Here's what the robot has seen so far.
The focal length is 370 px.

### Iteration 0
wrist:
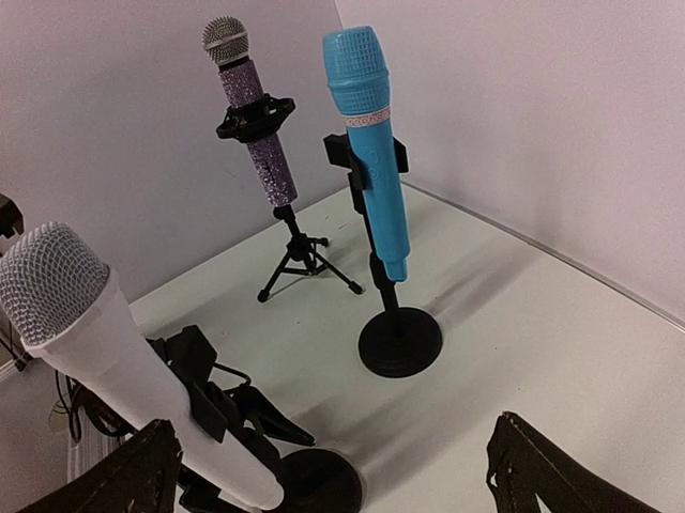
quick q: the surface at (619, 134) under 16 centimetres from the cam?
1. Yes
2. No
2.
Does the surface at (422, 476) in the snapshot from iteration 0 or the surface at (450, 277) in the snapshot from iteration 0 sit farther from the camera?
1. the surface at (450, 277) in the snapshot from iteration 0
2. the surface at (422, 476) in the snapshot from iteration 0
1.
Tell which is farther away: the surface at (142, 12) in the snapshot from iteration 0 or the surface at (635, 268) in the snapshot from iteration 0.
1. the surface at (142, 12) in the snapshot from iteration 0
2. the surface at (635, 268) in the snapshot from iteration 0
1.

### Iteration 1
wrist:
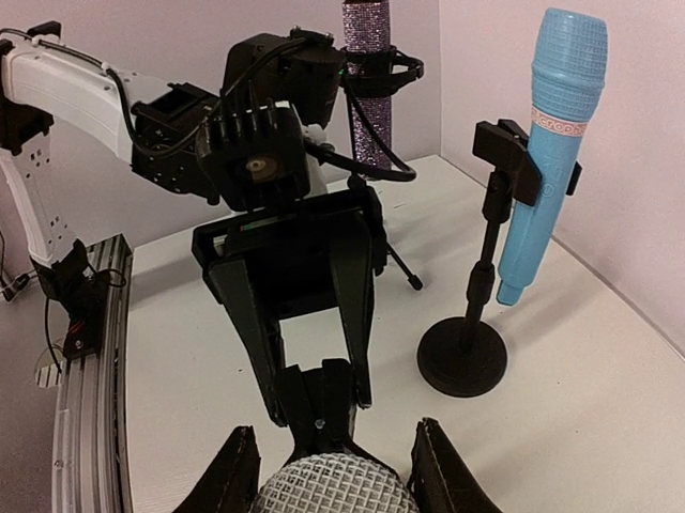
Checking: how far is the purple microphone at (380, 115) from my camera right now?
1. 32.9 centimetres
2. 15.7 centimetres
1.
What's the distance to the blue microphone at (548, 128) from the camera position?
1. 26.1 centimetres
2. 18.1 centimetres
2.
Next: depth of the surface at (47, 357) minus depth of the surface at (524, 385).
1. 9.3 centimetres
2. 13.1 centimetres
1.
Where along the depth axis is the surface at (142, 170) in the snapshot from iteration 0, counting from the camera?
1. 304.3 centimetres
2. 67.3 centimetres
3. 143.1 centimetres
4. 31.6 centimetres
2.

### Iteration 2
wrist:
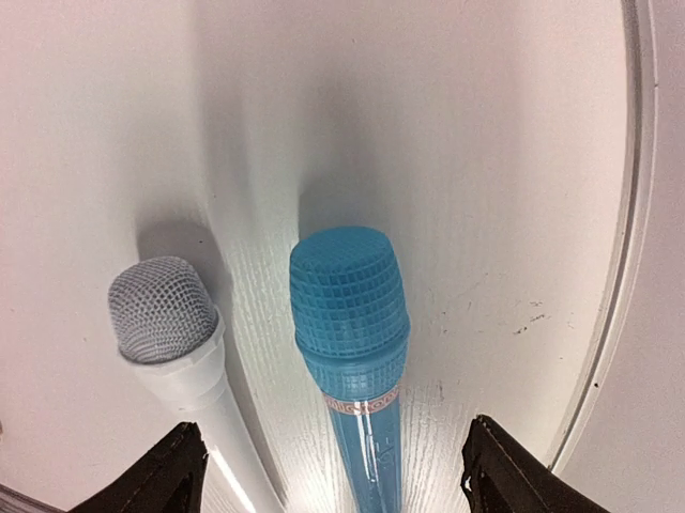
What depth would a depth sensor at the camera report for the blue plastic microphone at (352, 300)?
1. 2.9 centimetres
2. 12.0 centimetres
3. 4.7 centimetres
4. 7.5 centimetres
2.
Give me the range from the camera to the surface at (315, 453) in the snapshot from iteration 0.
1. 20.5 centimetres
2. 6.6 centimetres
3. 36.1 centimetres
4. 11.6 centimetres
3.
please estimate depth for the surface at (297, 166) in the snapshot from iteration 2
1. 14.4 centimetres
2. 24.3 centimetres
1.
